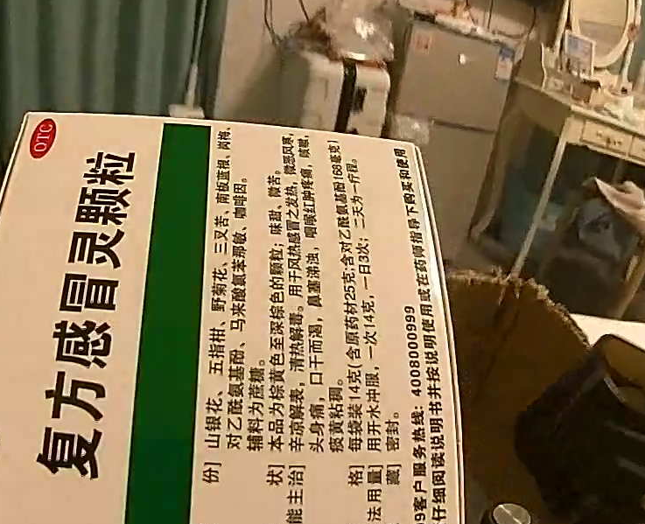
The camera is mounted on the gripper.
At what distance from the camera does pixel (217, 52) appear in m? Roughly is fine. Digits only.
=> 1.8
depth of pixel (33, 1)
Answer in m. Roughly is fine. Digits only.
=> 1.6
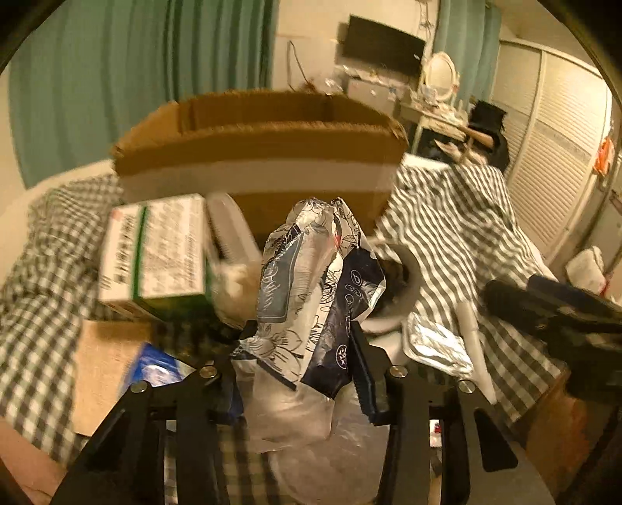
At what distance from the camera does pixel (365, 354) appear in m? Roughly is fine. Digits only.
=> 0.1
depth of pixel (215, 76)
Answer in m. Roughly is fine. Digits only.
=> 1.4
